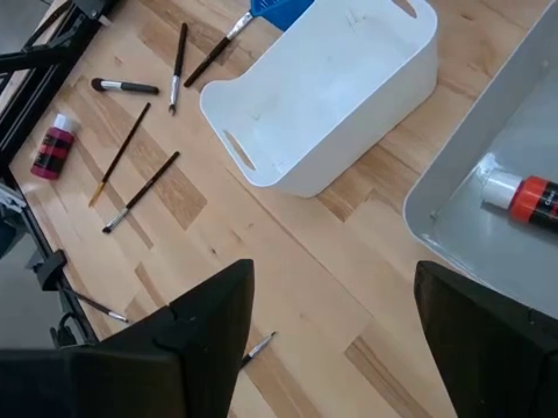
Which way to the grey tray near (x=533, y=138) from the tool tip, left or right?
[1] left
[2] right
2
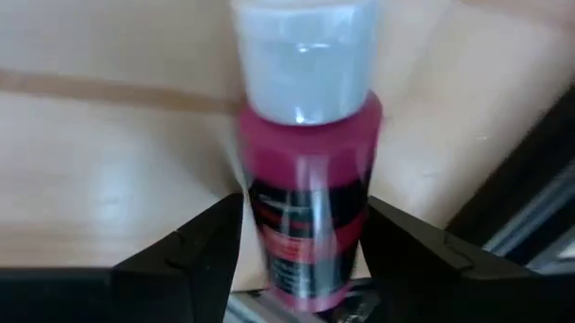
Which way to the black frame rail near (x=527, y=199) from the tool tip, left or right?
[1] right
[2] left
1
